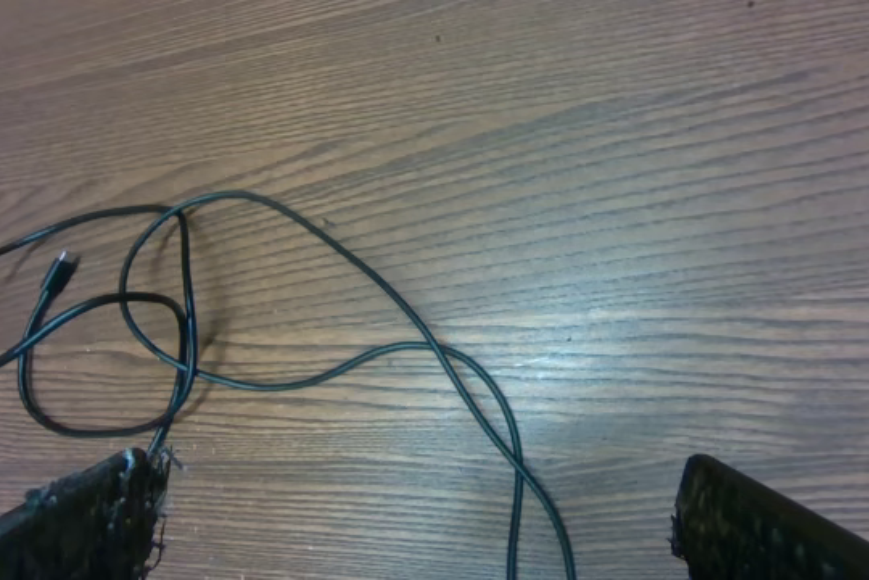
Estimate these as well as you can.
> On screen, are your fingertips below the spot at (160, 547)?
no
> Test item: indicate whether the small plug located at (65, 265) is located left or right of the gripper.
left
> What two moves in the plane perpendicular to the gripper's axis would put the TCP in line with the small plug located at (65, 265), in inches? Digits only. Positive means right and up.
(-9.8, -2.4)
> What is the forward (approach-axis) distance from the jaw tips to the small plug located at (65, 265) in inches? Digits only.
10.1
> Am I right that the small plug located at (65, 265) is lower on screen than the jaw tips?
no
